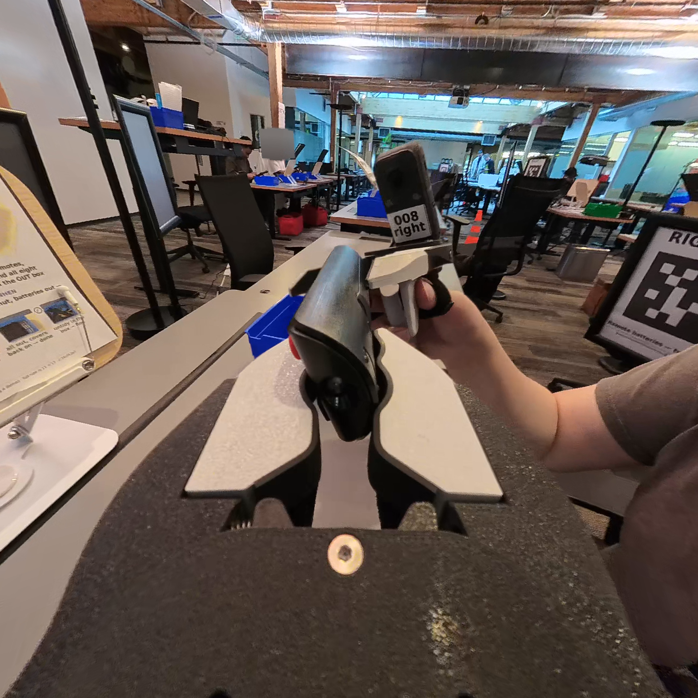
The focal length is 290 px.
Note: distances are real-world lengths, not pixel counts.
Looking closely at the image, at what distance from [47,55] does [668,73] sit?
836.3cm

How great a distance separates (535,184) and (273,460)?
2330mm

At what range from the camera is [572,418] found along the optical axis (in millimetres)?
373

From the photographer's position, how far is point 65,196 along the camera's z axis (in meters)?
4.004

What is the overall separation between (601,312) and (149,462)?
959 mm

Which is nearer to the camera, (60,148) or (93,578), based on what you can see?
(93,578)

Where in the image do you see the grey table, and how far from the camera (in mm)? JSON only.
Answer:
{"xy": [170, 340], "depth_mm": 644}

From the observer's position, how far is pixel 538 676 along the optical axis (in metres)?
0.038

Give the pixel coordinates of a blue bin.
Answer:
(268,328)

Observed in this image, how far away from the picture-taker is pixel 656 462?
307 millimetres

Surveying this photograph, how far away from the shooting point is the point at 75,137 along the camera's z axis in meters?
3.976

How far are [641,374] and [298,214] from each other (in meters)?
5.086

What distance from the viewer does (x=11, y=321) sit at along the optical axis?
29.0 centimetres

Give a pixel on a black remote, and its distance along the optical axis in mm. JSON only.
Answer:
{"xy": [332, 340], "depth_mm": 79}

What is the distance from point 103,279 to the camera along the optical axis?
8.966ft

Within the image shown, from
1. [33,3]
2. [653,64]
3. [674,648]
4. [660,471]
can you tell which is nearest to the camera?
[674,648]

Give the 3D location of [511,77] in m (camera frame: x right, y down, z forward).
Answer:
(2.585, -4.328, 4.663)

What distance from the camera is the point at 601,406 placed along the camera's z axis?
0.352m

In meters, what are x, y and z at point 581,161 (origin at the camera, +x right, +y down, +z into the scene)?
(3.459, -2.794, 4.357)

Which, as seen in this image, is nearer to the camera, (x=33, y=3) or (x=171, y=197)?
(x=171, y=197)
